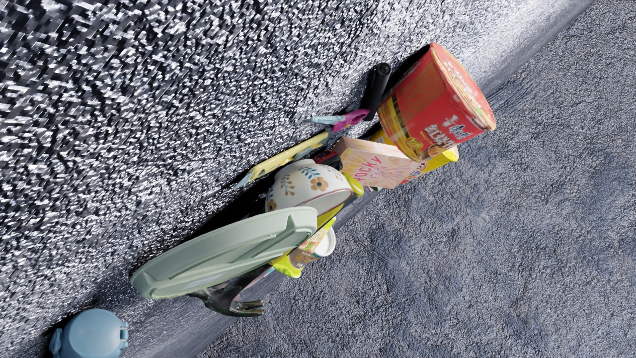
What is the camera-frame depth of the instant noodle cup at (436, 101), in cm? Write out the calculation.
Edge pixels: (429, 45), (494, 129)
Real span parallel to the image plane ~ 14.4 cm
Span in the image = sqrt((494 - 429)**2 + (129 - 45)**2) = 106 px
Focal length ~ 460 px
Distance from the camera = focal length * real span / span in the image = 460 * 14.4 / 106 = 62.5 cm
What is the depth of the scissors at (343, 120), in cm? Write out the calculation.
Edge pixels: (310, 121), (369, 111)
Real span parallel to the image plane ~ 7.0 cm
Span in the image = sqrt((369 - 310)**2 + (121 - 111)**2) = 60 px
Distance from the camera = focal length * real span / span in the image = 460 * 7.0 / 60 = 53.7 cm
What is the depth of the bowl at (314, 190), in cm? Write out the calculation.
Edge pixels: (269, 188), (352, 193)
Real span parallel to the image plane ~ 10.5 cm
Span in the image = sqrt((352 - 269)**2 + (193 - 188)**2) = 83 px
Distance from the camera = focal length * real span / span in the image = 460 * 10.5 / 83 = 58.2 cm
